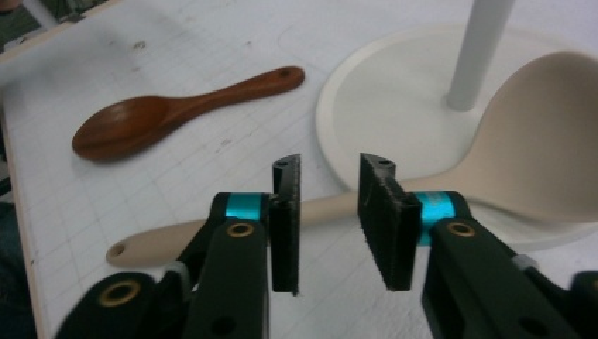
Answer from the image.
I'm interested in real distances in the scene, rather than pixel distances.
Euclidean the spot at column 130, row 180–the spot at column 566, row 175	0.285 m.
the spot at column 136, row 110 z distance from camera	0.288 m.
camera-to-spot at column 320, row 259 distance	0.181 m.
